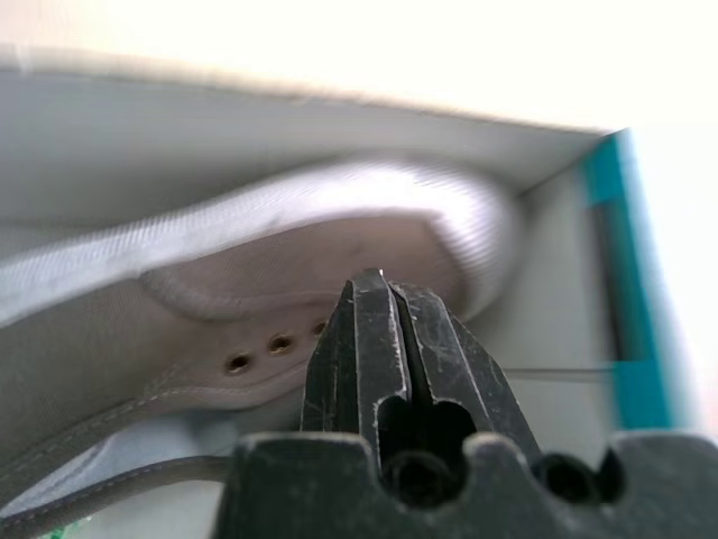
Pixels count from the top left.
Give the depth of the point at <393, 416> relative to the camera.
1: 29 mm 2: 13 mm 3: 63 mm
3: 63 mm
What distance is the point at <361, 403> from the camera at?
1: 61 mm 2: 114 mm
1: 61 mm
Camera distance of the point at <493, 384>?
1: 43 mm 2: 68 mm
2: 68 mm
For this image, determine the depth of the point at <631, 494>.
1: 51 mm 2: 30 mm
1: 51 mm
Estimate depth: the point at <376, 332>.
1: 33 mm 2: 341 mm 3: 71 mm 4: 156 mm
3: 71 mm
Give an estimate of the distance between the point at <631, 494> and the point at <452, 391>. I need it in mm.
24 mm
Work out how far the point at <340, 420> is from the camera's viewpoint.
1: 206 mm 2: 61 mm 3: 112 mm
2: 61 mm
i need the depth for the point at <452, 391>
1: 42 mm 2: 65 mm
2: 65 mm
